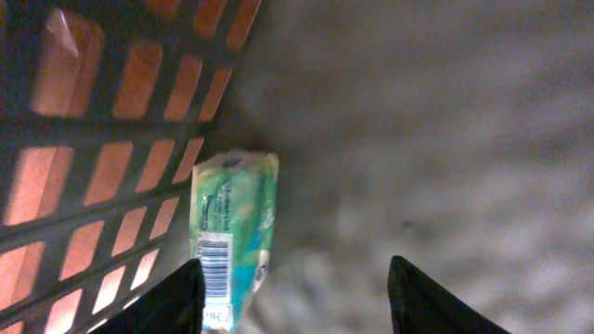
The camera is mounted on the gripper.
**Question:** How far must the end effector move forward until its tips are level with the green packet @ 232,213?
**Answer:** Estimated 32 mm.

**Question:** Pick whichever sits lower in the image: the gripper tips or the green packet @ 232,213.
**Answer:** The gripper tips are lower in the image.

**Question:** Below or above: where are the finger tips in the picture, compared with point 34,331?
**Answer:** In the picture, the finger tips are above point 34,331.

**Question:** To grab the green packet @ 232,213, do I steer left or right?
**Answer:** Left, judging by the image.

